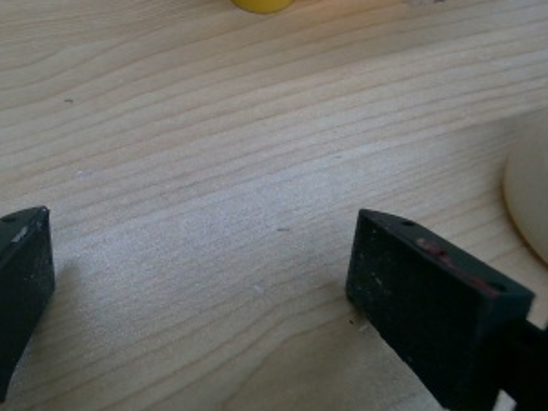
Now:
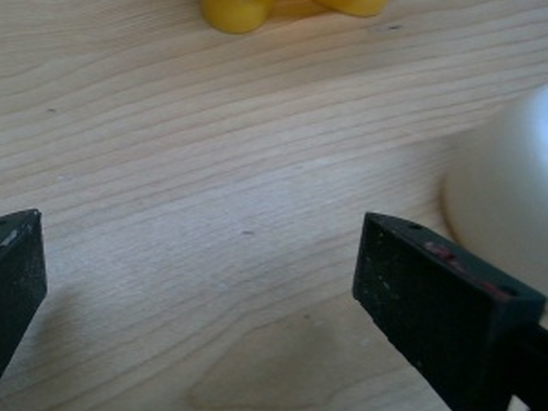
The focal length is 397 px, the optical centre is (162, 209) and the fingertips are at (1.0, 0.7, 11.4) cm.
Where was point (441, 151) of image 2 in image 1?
[498, 137]
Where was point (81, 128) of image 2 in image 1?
[100, 118]
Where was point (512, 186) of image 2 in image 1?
out of view
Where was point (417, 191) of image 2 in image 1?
[472, 181]
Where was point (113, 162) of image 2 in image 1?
[136, 155]
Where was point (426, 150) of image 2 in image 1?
[481, 135]
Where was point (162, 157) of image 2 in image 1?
[188, 148]
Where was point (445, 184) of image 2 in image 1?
[504, 173]
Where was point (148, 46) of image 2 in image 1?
[170, 29]
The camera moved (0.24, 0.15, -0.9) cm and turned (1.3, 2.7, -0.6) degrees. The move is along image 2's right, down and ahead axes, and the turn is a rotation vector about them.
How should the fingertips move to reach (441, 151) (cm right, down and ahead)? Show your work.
Match in image 1: (498, 137)
Lens distortion: small
Corrected for the turn = (498, 137) rotated by (-1.3, -2.7, 0.6) degrees = (467, 152)
Parallax in x = 467 - 441 = 26 px
Pixels from centre = 467 - 162 = 305 px
Depth = (focal length * move right - pixels from centre * move ahead) / parallax = (397 * 0.24 - 305 * (-0.9)) / 26 = (95.28 - (-274.5)) / 26 = 369.78 / 26 = 14.2 cm
Right of the camera = (x - centre x) * depth / focal length = (441 - 162) * 14.2 / 397 = 10.0 cm
Down from the camera = (y - centre y) * depth / focal length = (151 - 209) * 14.2 / 397 = -2.1 cm
From the fingertips = (right, down, depth) - fingertips = (10.0, -2.1, 14.2) - (1.0, 0.7, 11.4) = (9.0, -2.8, 2.8) cm
Between the fingers? no
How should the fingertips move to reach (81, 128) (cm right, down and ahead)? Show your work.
Match in image 1: (100, 118)
Lens distortion: small
Corrected for the turn = (100, 118) rotated by (-1.3, -2.7, 0.6) degrees = (82, 126)
Parallax in y = 126 - 128 = -2 px, too small to triangulate
Depth by eye ≈ 13.8 cm
Right of the camera = (x - centre x) * depth / focal length = (81 - 162) * 13.8 / 397 = -2.8 cm
Down from the camera = (y - centre y) * depth / focal length = (128 - 209) * 13.8 / 397 = -2.8 cm
From the fingertips = (right, down, depth) - fingertips = (-2.8, -2.8, 13.8) - (1.0, 0.7, 11.4) = (-3.8, -3.5, 2.4) cm
Between the fingers? no
